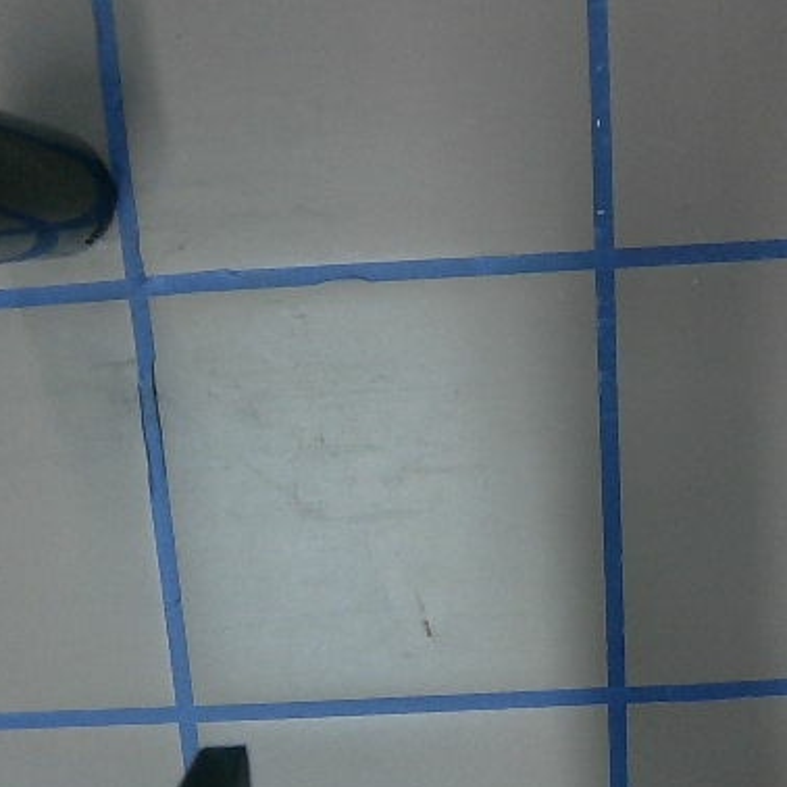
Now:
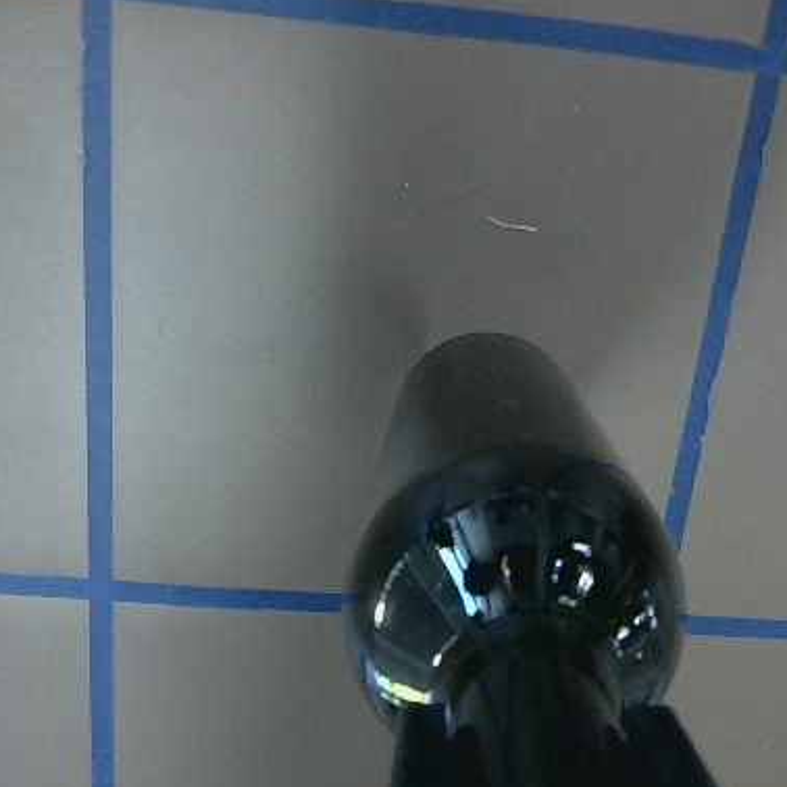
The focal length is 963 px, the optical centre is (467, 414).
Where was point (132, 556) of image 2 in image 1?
[637, 668]
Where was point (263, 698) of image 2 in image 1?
[742, 775]
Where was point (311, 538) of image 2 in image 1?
[772, 636]
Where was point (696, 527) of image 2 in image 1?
out of view
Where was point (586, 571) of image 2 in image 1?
out of view
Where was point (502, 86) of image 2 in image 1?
out of view
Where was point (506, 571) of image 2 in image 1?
out of view
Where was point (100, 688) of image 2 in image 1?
[615, 779]
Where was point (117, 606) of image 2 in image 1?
[627, 710]
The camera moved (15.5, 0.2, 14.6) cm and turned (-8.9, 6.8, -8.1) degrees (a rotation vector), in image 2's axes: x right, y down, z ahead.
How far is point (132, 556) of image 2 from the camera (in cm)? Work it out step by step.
Match in image 1: (637, 668)
Lens distortion: small
With the camera's turn undone = (637, 668) rotated by (8.9, -6.8, 8.1) degrees = (492, 524)
Shift in x = 492 − 132 = 360 px
Pixels from centre = 492 − 467 = 25 px
Depth = (focal length × move right − pixels from centre × move ahead) / shift = (963 × 15.5 − 25 × 14.6) / 360 = (14926.5 − 365) / 360 = 14561.5 / 360 = 40.4 cm
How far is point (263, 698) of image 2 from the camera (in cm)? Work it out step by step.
Match in image 1: (742, 775)
Lens distortion: small
With the camera's turn undone = (742, 775) rotated by (8.9, -6.8, 8.1) degrees = (573, 631)
Shift in x = 573 − 263 = 310 px
Pixels from centre = 573 − 467 = 106 px
Depth = (focal length × move right − pixels from centre × move ahead) / shift = (963 × 15.5 − 106 × 14.6) / 310 = (14926.5 − 1547.6) / 310 = 13378.9 / 310 = 43.2 cm
